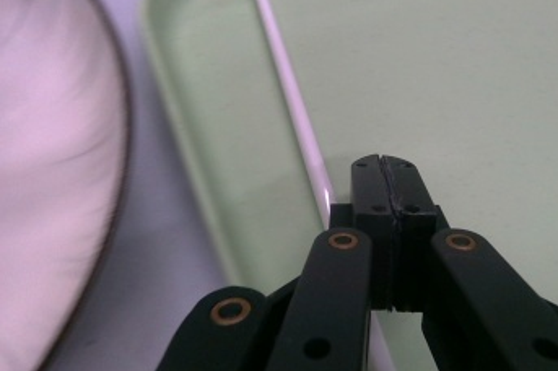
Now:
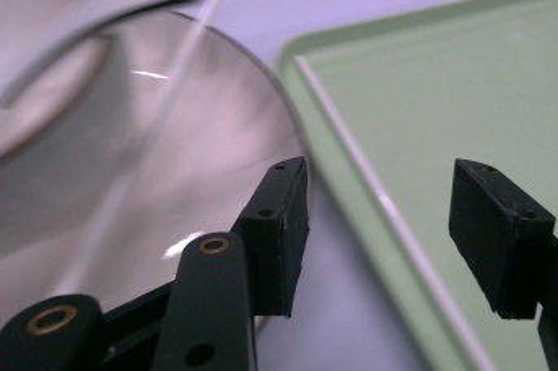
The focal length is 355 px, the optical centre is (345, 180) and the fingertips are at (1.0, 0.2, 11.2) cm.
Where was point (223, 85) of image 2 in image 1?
[47, 24]
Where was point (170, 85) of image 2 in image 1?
out of view
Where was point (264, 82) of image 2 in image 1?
[91, 18]
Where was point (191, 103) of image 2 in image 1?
[5, 52]
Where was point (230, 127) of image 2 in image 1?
[56, 98]
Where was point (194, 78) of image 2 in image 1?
[9, 12]
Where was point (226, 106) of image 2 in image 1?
[54, 62]
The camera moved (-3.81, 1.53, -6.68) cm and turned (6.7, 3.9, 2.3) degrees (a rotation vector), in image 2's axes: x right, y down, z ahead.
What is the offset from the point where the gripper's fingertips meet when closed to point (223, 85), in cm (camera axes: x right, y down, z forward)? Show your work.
Same point in image 1: (47, 24)
Lens distortion: small
Without the rotation = (47, 24) rotated by (-6.7, -3.9, -2.3) degrees = (12, 76)
Shift in x = 12 - 223 = -211 px
Pixels from centre = 12 - 345 = -333 px
Depth = (focal length × move right - pixels from centre × move ahead) / shift = (355 × (-3.81) - (-333) × (-6.68)) / (-211) = (-1352.55 - 2224.44) / (-211) = -3576.99 / (-211) = 17.0 cm
Right of the camera = (x - centre x) × depth / focal length = (223 - 345) × 17.0 / 355 = -5.8 cm
Down from the camera = (y - centre y) × depth / focal length = (85 - 180) × 17.0 / 355 = -4.5 cm
From the fingertips = (right, down, depth) - fingertips = (-5.8, -4.5, 17.0) - (1.0, 0.2, 11.2) = (-6.8, -4.7, 5.8) cm
Between the fingers? no
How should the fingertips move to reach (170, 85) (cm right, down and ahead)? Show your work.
Same point in image 1: out of view, so can't triangulate
Depth ≈ 16.9 cm
Right of the camera = (x - centre x) × depth / focal length = (170 - 345) × 16.9 / 355 = -8.3 cm
Down from the camera = (y - centre y) × depth / focal length = (85 - 180) × 16.9 / 355 = -4.5 cm
From the fingertips = (right, down, depth) - fingertips = (-8.3, -4.5, 16.9) - (1.0, 0.2, 11.2) = (-9.3, -4.7, 5.7) cm
Between the fingers? no
